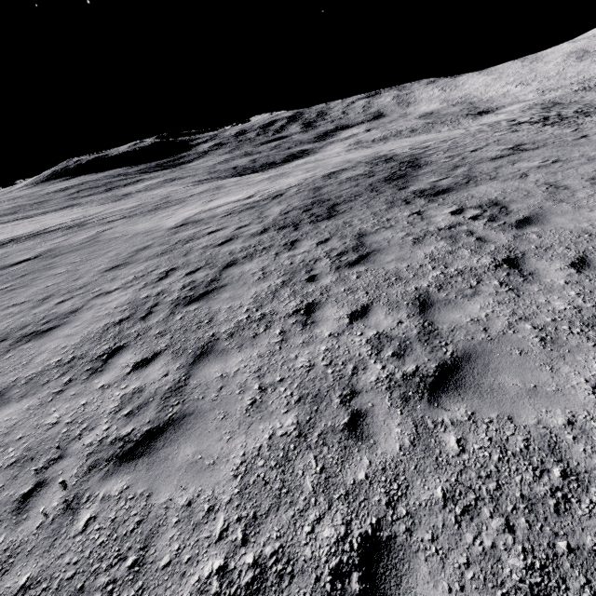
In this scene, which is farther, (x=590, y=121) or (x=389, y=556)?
(x=590, y=121)

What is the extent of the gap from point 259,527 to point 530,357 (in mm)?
3863

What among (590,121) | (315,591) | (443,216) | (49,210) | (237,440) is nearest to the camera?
(315,591)

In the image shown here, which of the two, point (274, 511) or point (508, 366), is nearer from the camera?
point (274, 511)

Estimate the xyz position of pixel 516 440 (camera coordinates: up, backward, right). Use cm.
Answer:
(-147, -309, 226)

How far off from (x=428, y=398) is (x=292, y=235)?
25.0 feet

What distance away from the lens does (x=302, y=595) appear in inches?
95.0

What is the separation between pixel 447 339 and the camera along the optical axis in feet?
14.8

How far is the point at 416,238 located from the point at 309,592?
7383mm

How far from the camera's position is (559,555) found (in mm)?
2311

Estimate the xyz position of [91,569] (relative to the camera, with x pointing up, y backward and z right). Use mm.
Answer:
(-2612, -2867, -1985)

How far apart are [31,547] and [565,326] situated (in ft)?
23.3

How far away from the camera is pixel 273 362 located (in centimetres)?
485

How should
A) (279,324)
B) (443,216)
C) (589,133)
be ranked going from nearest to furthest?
(279,324) < (443,216) < (589,133)

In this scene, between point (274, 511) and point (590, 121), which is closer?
point (274, 511)

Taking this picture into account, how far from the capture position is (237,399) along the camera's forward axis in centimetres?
433

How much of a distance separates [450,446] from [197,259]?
906 centimetres

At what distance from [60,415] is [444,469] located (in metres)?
5.63

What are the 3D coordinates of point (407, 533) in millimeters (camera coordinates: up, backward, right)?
(-2065, -2617, 961)

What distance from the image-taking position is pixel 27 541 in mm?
3219

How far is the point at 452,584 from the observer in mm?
2295

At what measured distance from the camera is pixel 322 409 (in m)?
3.88

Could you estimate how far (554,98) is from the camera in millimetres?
78125
